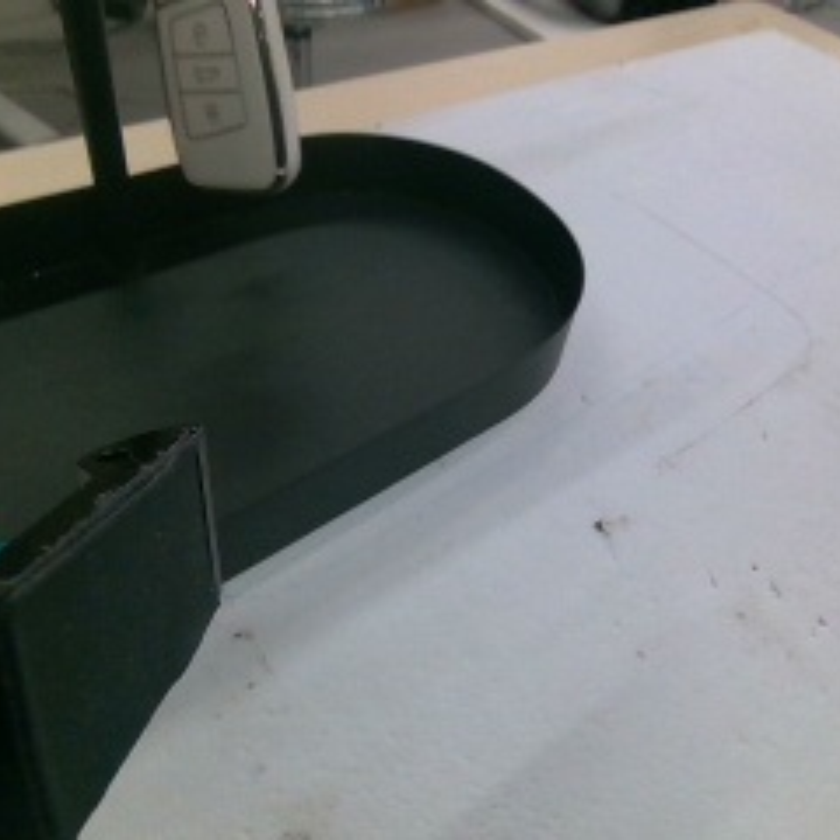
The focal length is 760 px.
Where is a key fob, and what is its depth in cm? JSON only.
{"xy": [229, 75], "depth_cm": 23.1}
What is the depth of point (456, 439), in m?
0.256
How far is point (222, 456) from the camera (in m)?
0.242
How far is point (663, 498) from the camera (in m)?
0.261
